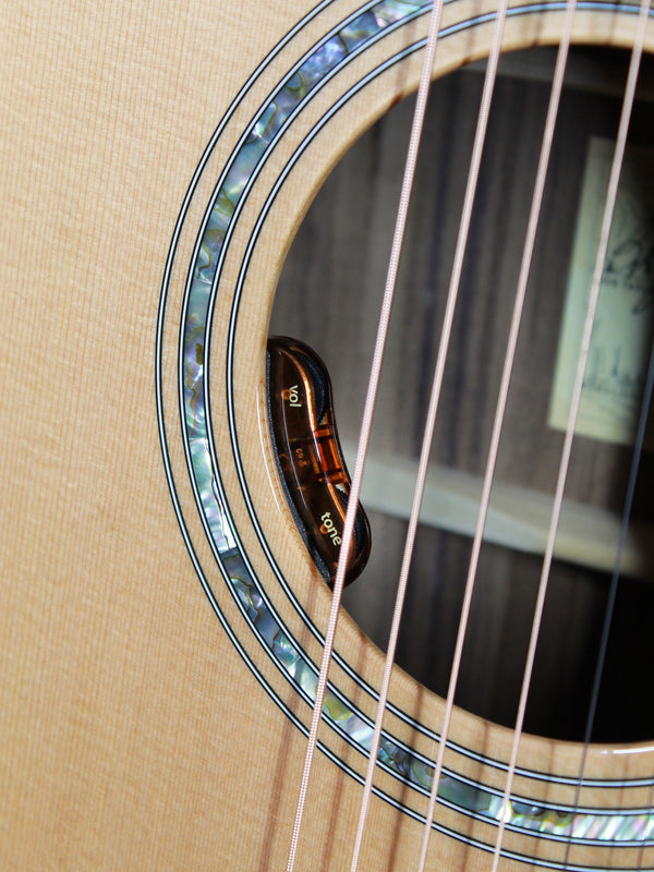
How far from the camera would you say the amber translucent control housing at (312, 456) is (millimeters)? Approximately 208 millimeters
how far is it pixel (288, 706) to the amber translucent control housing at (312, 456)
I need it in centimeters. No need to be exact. Approximately 4 centimeters
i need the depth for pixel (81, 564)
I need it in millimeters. Approximately 213 millimeters
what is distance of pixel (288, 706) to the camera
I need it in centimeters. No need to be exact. Approximately 20 centimeters
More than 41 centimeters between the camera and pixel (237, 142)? No
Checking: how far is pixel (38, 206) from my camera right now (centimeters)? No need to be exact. Approximately 20 centimeters
